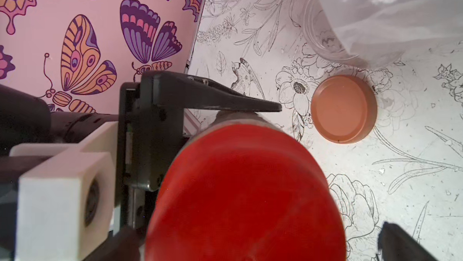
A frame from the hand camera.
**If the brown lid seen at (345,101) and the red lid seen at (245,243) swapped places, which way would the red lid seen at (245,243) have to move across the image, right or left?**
right

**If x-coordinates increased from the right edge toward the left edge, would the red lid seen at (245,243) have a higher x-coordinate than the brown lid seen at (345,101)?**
yes

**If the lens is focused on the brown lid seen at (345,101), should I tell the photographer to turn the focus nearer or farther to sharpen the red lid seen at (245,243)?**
nearer

